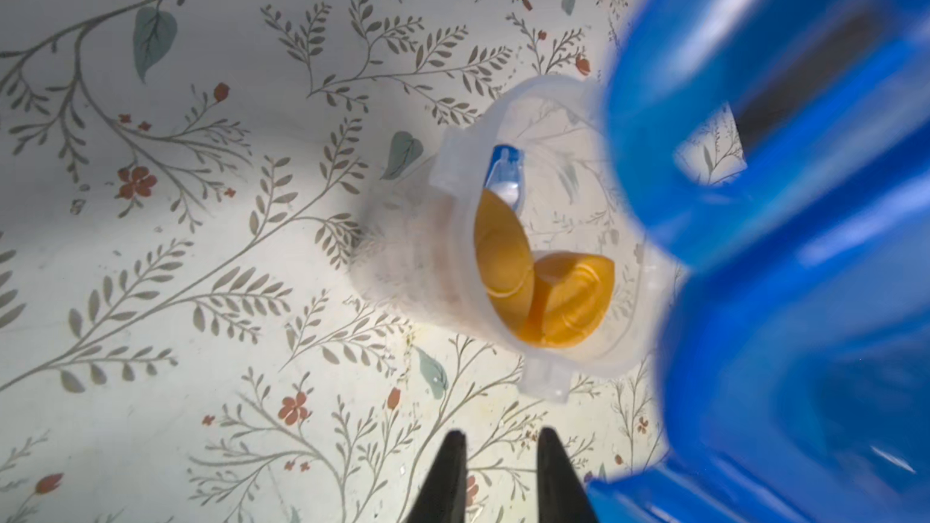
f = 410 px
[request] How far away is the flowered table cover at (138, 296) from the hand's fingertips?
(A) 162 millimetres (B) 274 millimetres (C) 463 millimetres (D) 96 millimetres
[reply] A
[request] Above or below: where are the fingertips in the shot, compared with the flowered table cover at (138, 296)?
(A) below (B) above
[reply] A
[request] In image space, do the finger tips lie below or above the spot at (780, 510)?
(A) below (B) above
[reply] B
